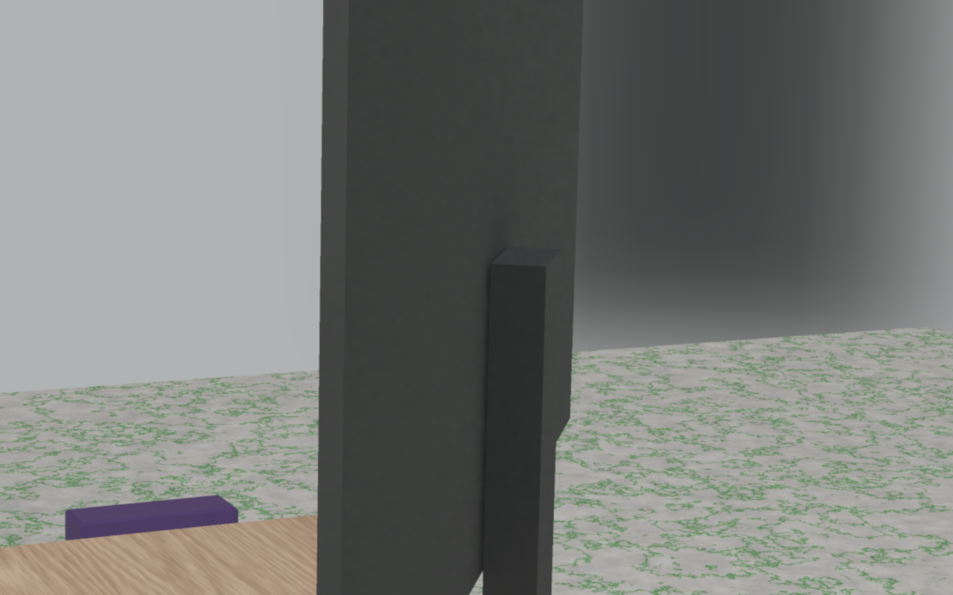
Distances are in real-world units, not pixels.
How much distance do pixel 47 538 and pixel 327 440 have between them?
3705 mm

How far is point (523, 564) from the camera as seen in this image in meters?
0.960

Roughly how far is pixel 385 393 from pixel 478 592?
10.754 ft

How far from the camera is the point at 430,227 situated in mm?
800

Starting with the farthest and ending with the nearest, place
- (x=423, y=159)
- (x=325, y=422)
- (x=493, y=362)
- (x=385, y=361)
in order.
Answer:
(x=493, y=362) > (x=423, y=159) > (x=385, y=361) > (x=325, y=422)

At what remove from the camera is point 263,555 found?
146.1cm

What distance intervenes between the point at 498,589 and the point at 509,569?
0.011m

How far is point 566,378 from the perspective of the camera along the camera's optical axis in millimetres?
1266

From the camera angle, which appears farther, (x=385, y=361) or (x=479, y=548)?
(x=479, y=548)

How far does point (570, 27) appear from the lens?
1.198 meters

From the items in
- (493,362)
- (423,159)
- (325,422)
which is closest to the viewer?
(325,422)

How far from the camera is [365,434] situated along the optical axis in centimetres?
70.2

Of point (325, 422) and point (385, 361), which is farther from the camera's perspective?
point (385, 361)

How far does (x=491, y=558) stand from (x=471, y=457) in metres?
0.063

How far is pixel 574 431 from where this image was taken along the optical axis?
5308 millimetres

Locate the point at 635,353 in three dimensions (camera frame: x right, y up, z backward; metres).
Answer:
(0.477, -0.169, -6.338)

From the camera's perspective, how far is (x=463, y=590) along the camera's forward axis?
921 mm

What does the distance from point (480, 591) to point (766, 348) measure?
2.678 m

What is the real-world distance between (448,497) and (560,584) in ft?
10.493

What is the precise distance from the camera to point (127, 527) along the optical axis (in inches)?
119.65

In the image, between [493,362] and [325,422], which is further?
[493,362]

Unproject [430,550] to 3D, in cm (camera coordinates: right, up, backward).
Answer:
(-1.8, -10.0, -83.5)

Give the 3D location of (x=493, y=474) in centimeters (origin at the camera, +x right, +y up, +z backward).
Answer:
(0.8, -8.0, -95.6)
